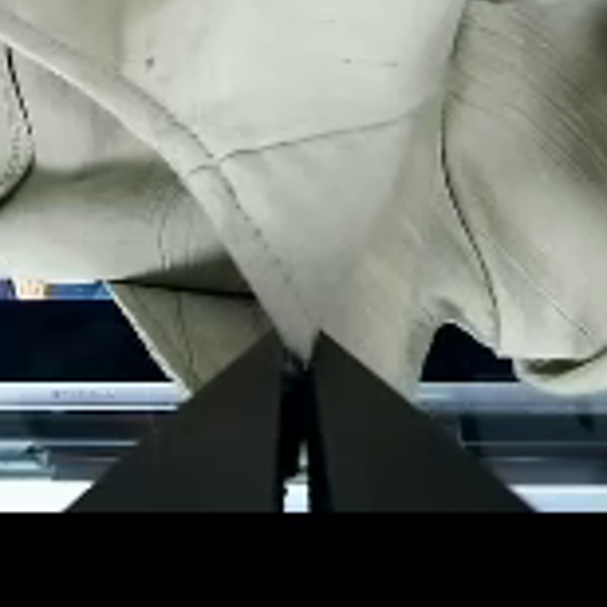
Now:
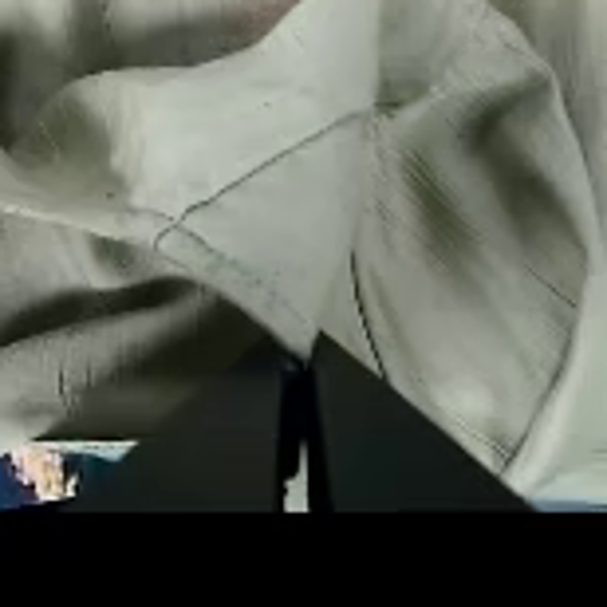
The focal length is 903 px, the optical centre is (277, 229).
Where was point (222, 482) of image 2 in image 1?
on the gripper
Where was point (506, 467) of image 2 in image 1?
[596, 357]
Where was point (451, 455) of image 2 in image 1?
on the gripper
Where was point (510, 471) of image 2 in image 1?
[600, 363]
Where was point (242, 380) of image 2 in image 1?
on the gripper
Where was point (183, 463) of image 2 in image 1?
on the gripper
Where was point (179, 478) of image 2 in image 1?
on the gripper
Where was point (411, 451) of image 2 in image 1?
on the gripper
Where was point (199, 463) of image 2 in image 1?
on the gripper
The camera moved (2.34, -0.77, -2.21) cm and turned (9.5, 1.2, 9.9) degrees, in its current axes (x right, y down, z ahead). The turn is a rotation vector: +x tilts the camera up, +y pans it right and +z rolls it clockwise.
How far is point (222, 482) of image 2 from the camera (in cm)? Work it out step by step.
Same point in image 1: it moves with the camera, so can't triangulate
Estimated depth: about 12.8 cm
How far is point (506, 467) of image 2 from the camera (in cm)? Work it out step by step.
Same point in image 1: (596, 357)
Lens distortion: small
Without the rotation = (596, 357) rotated by (-9.5, -1.2, -9.9) degrees = (616, 455)
Disparity in x = 616 - 506 = 110 px
Pixels from centre = 616 - 277 = 339 px
Depth = (focal length * move right - pixels from centre * move ahead) / disparity = (903 * 2.34 - 339 * (-2.21)) / 110 = (2113.02 - (-749.19)) / 110 = 2862.21 / 110 = 26.0 cm
